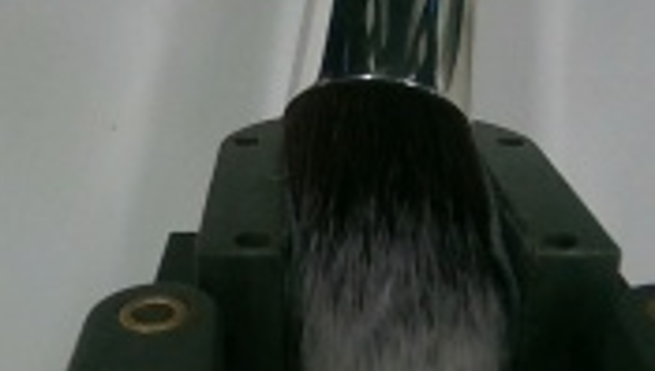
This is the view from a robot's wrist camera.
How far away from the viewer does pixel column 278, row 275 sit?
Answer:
Approx. 81 millimetres
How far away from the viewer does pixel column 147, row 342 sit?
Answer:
Approx. 72 millimetres
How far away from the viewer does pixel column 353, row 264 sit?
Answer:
Approx. 84 millimetres
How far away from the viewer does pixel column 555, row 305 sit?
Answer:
Approx. 80 millimetres
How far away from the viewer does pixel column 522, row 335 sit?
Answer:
Approx. 81 millimetres
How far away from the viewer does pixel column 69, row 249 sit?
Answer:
Approx. 165 millimetres
